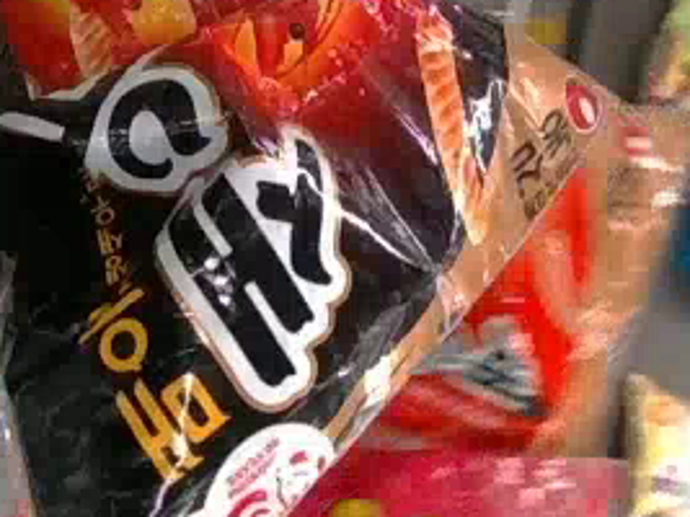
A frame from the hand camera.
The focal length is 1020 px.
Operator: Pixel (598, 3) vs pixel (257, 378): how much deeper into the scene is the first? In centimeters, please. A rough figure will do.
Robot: 107
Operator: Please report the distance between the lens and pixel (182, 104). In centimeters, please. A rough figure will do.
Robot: 17
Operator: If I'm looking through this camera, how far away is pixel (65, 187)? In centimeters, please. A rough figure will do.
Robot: 17
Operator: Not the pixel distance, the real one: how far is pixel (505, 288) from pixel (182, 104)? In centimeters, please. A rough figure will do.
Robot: 24
